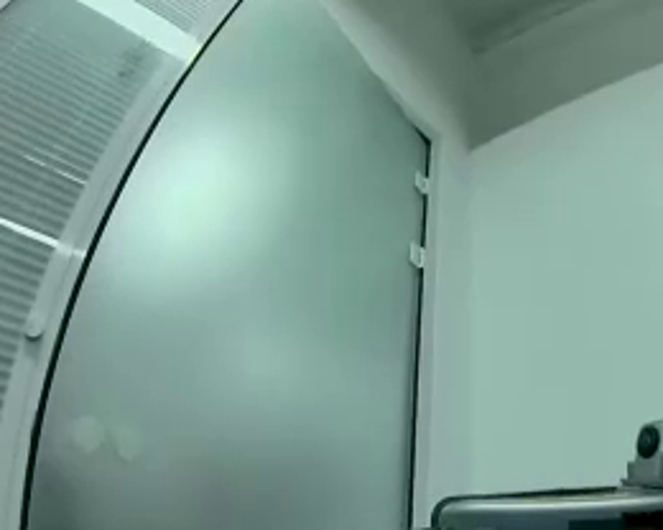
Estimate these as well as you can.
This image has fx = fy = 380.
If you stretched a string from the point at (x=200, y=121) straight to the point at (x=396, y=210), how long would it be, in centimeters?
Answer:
About 63.0cm, straight-line.
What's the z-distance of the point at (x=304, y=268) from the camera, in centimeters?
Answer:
The depth is 94.6cm.
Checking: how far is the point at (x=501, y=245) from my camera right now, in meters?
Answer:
I'd say 1.321m.
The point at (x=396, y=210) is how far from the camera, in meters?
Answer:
The camera is 1.242m from the point at (x=396, y=210).
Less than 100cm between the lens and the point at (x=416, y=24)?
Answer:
No.
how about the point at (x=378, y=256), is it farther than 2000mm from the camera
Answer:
No.
